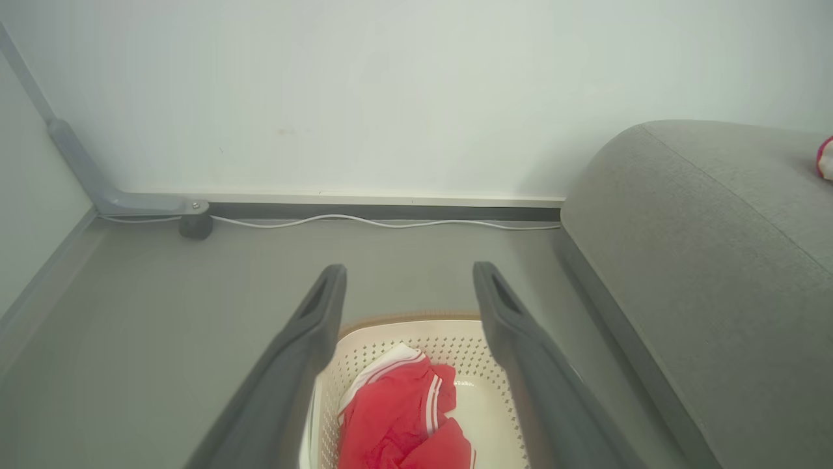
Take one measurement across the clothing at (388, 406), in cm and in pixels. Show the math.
Actual size ≈ 16.8 cm
Edge pixels: (345, 406), (456, 406)
Size in pixels = 456 - 345 = 111 px
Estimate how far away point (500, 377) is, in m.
0.501
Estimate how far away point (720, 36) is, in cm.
57.4
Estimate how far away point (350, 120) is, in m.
0.623
